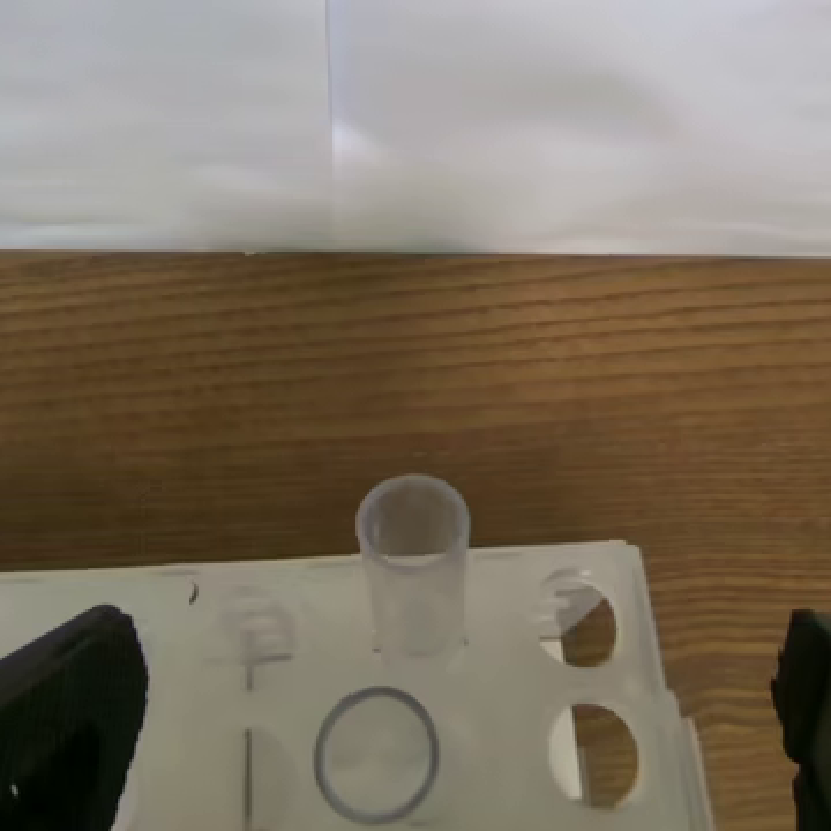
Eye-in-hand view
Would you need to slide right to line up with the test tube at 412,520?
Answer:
no
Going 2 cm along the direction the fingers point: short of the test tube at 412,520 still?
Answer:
yes
